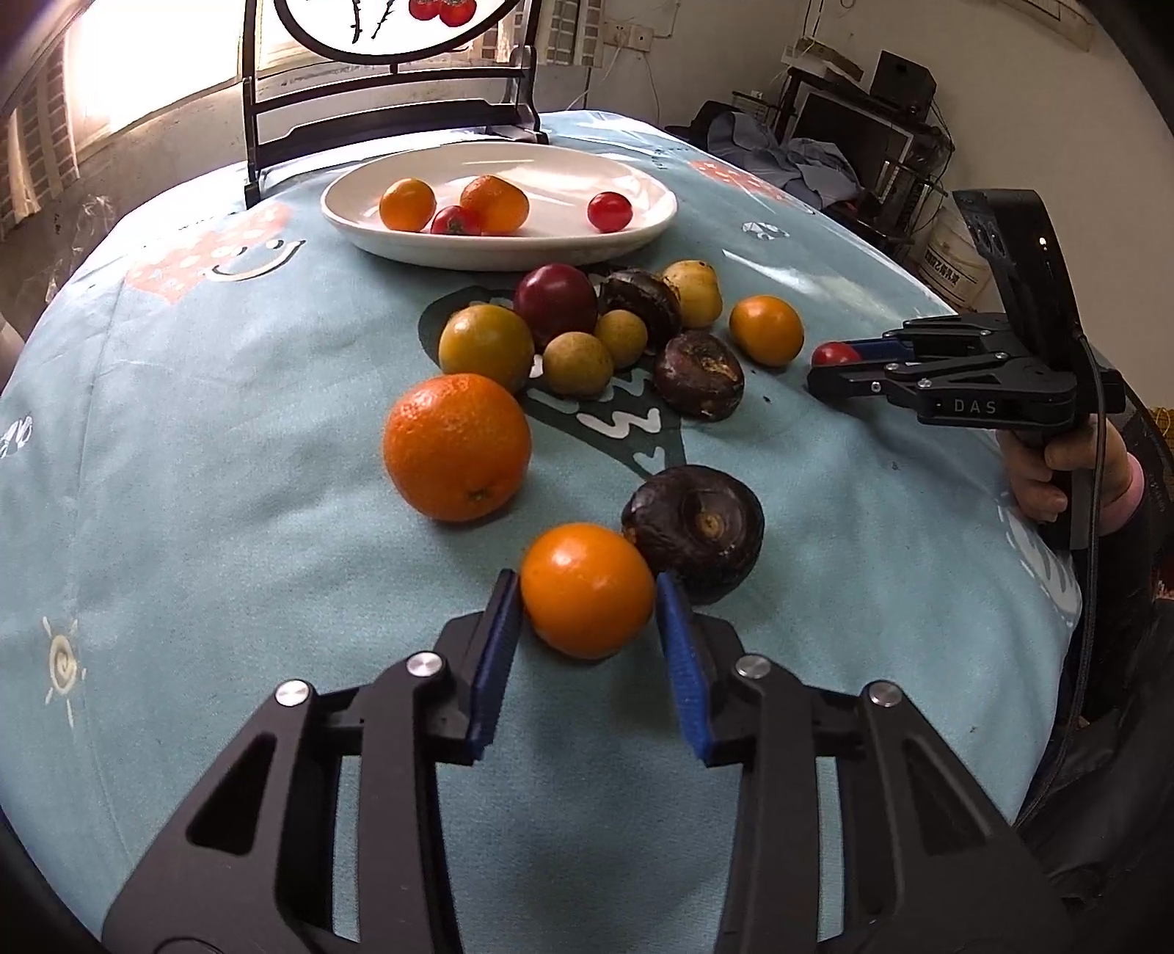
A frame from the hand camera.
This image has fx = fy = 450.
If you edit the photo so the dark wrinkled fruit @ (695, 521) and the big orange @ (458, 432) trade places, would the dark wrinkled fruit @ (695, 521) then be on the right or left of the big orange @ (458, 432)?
left

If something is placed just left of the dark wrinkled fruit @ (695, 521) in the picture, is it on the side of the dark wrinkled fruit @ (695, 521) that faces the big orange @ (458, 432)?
yes

